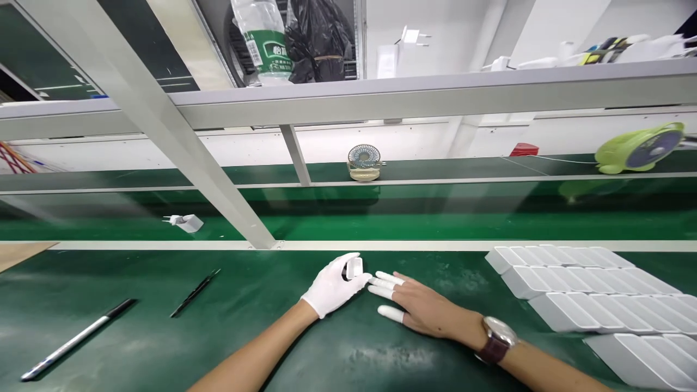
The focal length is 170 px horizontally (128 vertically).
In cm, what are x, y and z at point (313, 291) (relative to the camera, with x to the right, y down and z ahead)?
(-6.9, 22.9, 31.4)

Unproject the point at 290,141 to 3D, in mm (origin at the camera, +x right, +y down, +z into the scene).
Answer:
(-236, -291, 665)

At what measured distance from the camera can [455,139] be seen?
216.0 cm

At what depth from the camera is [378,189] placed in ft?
3.182

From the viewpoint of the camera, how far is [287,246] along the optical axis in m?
0.498

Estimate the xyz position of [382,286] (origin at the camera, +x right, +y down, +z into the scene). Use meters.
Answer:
(0.064, 0.242, 0.351)

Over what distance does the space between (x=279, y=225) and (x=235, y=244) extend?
13.8cm

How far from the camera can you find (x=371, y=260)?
0.430 m

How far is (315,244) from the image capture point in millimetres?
503

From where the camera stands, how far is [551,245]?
394 millimetres

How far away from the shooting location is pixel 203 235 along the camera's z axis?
25.07 inches

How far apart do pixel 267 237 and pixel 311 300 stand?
0.258m

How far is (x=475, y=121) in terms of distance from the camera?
167.0 centimetres

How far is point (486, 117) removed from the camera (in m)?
1.615
